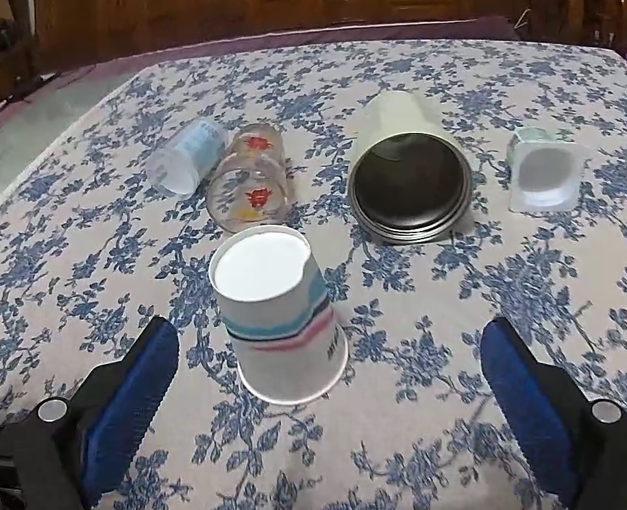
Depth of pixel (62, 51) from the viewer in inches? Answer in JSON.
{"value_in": 61.0}
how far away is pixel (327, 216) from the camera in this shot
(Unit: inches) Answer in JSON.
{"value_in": 14.1}
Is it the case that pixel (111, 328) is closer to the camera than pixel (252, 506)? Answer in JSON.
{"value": false}
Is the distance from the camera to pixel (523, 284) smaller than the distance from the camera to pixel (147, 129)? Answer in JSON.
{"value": true}
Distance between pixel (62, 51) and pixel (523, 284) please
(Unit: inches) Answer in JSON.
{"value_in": 81.7}
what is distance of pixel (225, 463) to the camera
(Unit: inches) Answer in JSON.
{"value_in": 8.5}
